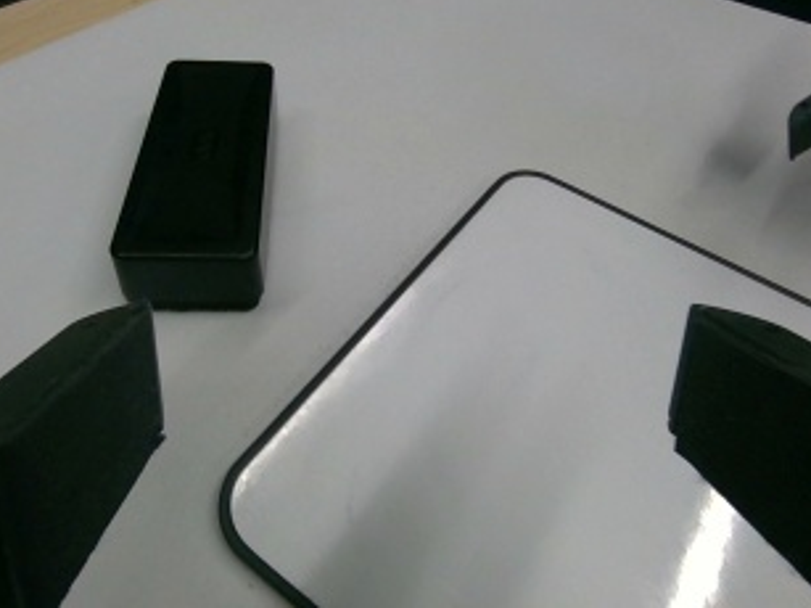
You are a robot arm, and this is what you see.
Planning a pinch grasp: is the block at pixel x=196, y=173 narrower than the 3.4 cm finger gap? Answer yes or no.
No.

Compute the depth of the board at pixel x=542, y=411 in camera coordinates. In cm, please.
About 19.0 cm.

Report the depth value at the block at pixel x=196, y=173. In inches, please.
About 8.4 in.

